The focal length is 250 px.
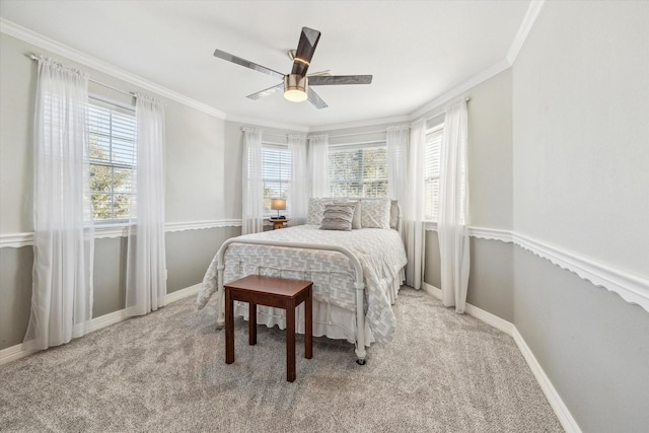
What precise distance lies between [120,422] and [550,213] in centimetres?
270

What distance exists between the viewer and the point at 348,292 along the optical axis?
1.94 metres

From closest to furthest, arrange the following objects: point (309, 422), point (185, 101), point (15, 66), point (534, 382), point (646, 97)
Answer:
point (646, 97), point (309, 422), point (534, 382), point (15, 66), point (185, 101)

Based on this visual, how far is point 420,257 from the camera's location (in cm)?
359

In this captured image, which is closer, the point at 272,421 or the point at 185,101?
the point at 272,421

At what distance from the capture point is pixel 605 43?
3.31 ft

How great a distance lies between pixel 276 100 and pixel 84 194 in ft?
7.68

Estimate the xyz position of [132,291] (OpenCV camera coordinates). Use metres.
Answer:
(-2.04, 0.80, 2.71)

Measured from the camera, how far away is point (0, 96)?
1.92 m

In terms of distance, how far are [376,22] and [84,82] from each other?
2628 mm

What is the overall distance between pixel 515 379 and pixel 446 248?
146 centimetres

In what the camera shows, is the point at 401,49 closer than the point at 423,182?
Yes

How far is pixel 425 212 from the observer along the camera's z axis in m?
3.62

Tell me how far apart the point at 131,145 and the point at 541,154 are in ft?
12.2

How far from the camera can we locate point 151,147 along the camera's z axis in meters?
2.89

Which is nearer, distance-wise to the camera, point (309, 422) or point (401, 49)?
point (309, 422)

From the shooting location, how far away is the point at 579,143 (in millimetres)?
1197

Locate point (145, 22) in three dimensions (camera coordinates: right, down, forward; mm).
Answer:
(-1371, -1483, 1952)

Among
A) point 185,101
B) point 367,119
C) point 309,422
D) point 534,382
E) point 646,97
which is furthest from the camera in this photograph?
point 367,119

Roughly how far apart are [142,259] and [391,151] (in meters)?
3.54

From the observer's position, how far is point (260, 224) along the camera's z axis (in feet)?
13.7

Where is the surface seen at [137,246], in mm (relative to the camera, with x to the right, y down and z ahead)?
(-2000, 325, 2725)

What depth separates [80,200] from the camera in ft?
7.48
